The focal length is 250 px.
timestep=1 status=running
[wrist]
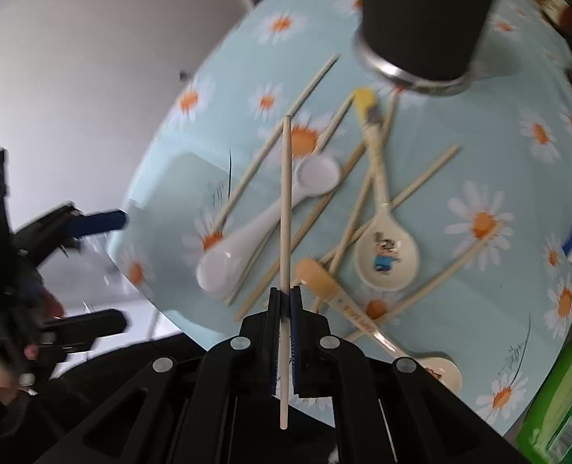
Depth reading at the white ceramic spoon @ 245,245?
7.1 inches
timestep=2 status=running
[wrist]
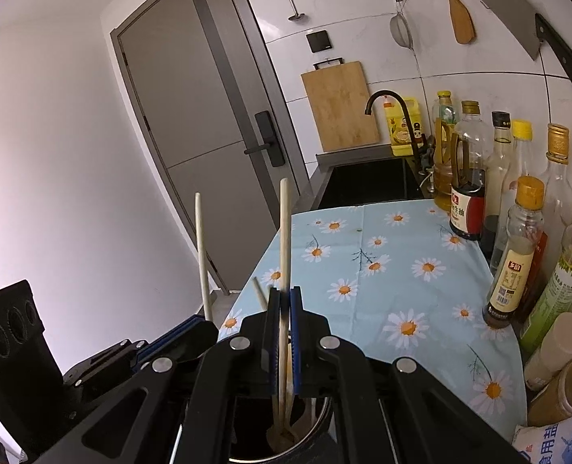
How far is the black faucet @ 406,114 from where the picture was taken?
28.8 inches
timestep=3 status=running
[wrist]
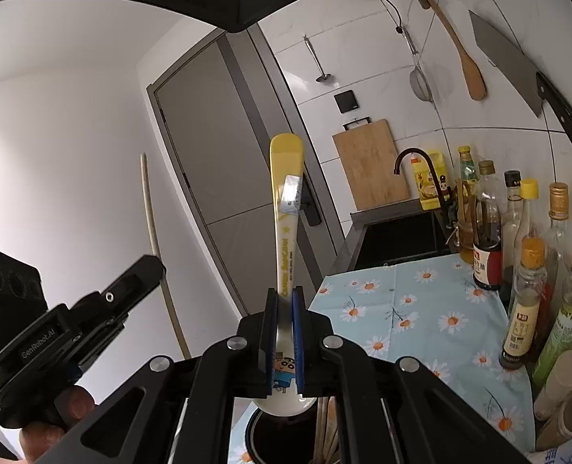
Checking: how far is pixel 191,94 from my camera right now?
49.5 inches
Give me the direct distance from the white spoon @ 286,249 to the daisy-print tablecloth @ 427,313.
17.6 inches
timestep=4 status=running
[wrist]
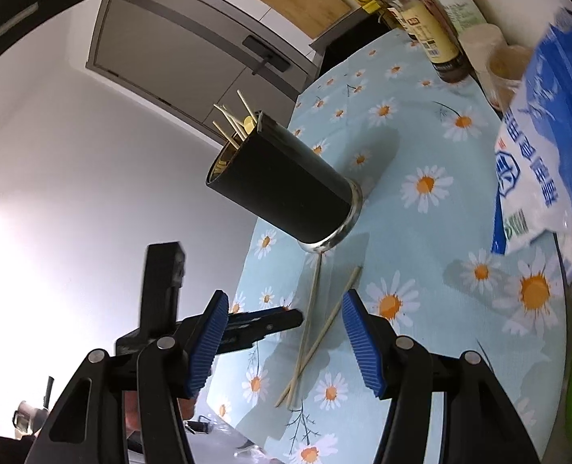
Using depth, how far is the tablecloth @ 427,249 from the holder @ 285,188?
6.1 inches
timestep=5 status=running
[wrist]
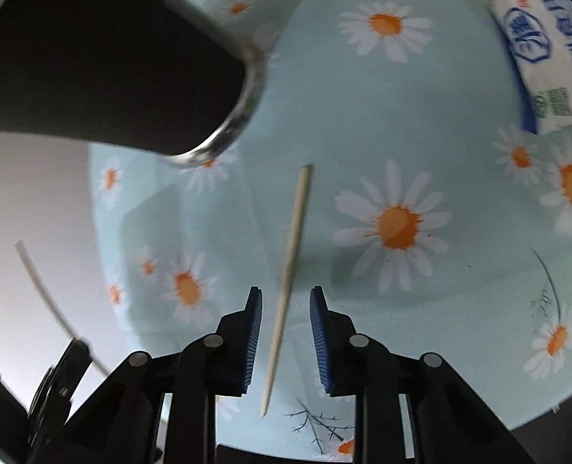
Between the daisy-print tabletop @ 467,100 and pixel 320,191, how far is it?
4.2 inches
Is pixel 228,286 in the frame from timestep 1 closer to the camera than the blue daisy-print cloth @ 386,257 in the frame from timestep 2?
yes
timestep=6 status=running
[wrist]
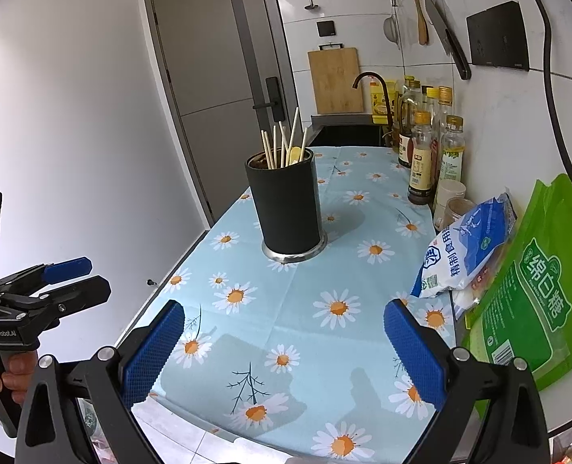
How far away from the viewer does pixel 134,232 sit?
55.6 inches
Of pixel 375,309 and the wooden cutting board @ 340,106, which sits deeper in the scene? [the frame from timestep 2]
the wooden cutting board @ 340,106
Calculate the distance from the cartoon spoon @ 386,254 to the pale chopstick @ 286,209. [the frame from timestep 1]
3.2 inches
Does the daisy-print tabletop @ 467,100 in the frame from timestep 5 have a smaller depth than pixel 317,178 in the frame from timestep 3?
yes
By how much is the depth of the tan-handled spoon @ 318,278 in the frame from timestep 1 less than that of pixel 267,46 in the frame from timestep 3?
32.1 inches
